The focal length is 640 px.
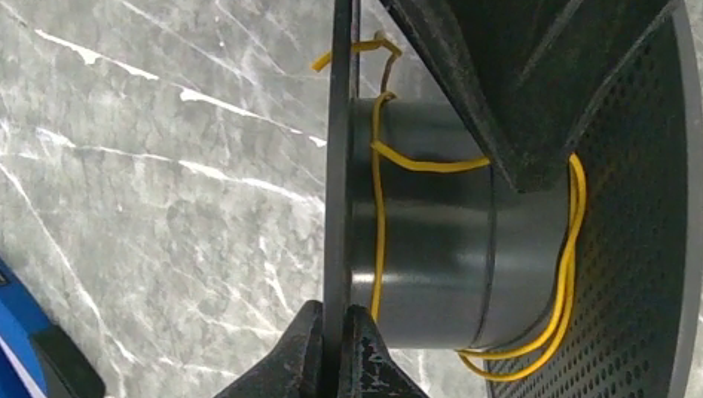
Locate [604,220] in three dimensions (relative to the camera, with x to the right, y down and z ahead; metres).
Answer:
(0.061, 0.005, 0.154)

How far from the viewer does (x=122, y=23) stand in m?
0.376

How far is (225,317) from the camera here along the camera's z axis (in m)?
0.386

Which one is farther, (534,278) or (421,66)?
(421,66)

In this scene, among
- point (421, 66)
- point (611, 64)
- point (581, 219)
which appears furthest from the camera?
point (421, 66)

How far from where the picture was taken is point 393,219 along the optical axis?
0.173m

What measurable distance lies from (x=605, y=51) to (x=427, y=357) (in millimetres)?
240

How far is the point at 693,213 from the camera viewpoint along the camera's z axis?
122 mm

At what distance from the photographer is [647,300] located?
13.3cm

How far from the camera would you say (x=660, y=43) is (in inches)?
5.46

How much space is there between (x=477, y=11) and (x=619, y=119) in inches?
2.42

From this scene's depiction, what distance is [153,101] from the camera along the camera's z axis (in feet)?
1.240

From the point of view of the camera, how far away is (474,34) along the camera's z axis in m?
0.114

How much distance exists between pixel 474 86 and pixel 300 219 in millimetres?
239

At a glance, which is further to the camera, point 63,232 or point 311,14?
point 63,232

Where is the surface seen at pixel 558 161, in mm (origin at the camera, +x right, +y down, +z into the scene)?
(47, -9, 147)

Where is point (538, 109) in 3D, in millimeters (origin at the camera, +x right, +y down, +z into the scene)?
(39, -18, 133)

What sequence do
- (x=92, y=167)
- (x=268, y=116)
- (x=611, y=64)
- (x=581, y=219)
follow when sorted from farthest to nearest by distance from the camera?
(x=92, y=167), (x=268, y=116), (x=581, y=219), (x=611, y=64)

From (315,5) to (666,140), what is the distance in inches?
9.02

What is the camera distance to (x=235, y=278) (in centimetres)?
37.8

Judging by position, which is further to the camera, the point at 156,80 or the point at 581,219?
the point at 156,80

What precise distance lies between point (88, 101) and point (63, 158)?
44 millimetres

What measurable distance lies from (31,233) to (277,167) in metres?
0.198
